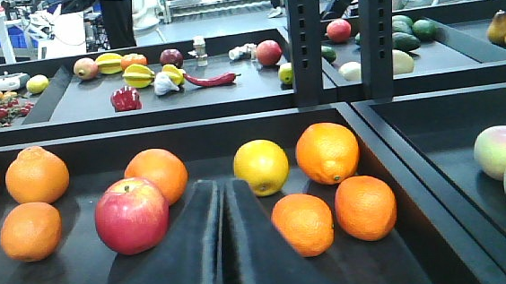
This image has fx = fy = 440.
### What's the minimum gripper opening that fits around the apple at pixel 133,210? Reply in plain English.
To grasp the apple at pixel 133,210, the gripper must open about 9.3cm.

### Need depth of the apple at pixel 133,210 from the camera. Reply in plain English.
In this image, the depth of the apple at pixel 133,210 is roughly 56.2cm.

